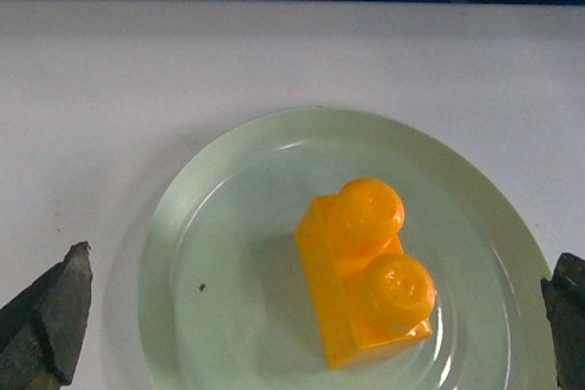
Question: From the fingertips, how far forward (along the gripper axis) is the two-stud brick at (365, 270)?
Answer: Estimated 79 mm.

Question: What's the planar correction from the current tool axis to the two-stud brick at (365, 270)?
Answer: It's 27 mm right and 68 mm down in the gripper's frame.

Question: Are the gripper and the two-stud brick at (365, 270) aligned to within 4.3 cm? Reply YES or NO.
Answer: NO

